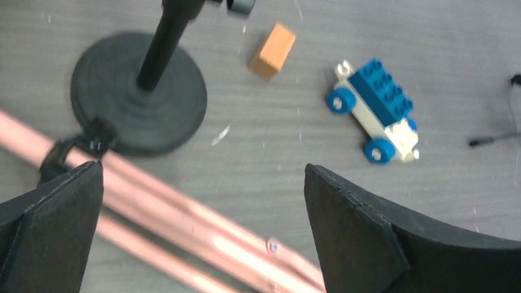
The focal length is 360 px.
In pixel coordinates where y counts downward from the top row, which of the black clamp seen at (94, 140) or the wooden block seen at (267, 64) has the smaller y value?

The wooden block

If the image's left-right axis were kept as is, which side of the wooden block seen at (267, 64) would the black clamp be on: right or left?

Left

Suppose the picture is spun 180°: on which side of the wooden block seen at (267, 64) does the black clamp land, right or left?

Right

